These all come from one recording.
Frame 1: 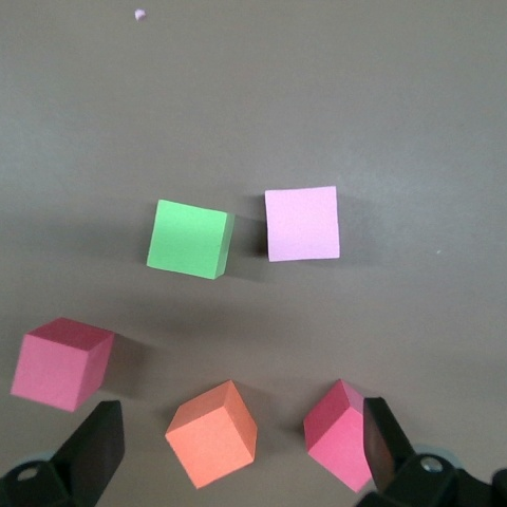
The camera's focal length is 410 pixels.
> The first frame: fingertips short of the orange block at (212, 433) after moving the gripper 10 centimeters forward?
yes
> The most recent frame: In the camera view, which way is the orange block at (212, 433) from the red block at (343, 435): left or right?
left
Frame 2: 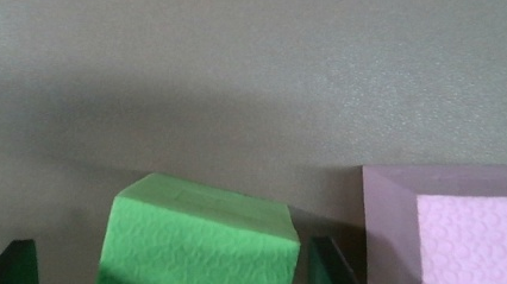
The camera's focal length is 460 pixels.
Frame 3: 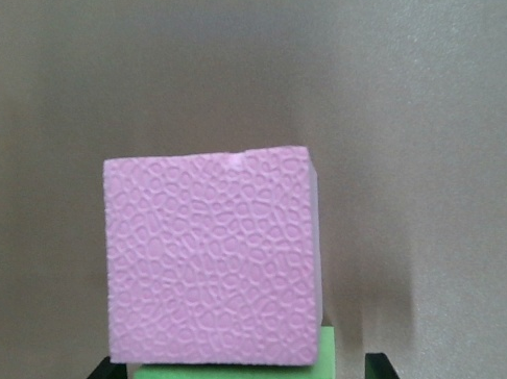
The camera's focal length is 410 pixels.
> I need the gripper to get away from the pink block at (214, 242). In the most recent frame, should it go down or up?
down
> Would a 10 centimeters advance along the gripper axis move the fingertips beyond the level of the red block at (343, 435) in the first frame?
no
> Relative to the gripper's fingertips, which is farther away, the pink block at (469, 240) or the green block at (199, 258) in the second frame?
pink block
